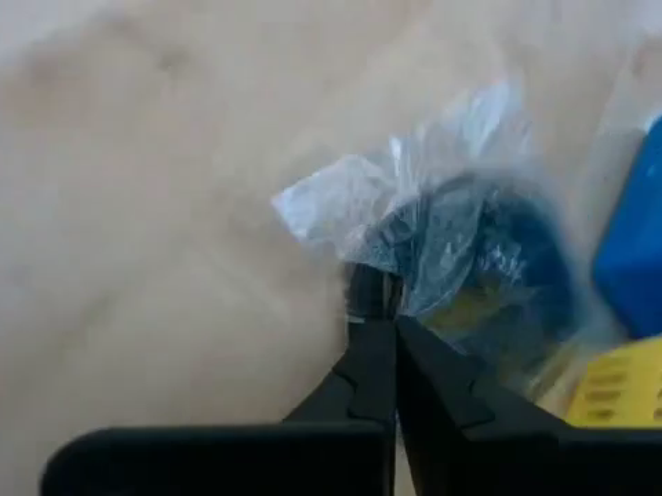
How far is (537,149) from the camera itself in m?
0.174

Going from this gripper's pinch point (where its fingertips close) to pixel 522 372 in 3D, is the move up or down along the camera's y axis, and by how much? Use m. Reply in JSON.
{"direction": "down", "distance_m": 0.020}

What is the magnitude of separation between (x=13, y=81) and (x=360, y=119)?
0.083 m

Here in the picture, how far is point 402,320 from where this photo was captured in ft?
0.338

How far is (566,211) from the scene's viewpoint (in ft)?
0.569

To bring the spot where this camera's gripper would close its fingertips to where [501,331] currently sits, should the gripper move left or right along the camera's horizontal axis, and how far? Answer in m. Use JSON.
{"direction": "right", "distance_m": 0.039}

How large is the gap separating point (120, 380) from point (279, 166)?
0.060 metres

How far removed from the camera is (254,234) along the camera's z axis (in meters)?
0.106

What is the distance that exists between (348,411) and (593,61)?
0.762 ft

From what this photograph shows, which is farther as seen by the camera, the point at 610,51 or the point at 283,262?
the point at 610,51

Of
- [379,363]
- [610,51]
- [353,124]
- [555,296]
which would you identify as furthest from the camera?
[610,51]

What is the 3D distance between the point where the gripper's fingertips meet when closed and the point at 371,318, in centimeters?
0.8

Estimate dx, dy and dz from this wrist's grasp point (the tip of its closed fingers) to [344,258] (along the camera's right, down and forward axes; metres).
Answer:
(-0.011, -0.017, 0.008)

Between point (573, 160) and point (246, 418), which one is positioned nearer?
point (246, 418)

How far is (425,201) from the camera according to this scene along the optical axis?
0.135 metres

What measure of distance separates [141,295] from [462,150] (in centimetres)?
11.0

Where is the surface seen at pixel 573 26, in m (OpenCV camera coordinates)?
(0.119, -0.109, 0.214)

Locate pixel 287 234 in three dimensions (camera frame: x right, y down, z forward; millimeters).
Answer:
(-11, -3, 110)

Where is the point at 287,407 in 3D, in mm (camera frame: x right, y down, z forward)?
(-10, 36, 100)

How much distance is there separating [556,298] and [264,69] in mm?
124

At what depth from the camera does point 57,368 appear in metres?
0.082

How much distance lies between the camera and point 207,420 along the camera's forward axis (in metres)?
0.092

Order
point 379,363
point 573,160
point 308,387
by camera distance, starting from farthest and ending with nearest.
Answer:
point 573,160, point 308,387, point 379,363

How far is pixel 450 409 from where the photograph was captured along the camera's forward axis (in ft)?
0.206

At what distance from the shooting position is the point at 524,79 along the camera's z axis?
0.594 feet

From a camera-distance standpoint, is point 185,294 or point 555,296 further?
point 555,296

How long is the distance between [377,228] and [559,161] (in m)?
0.103
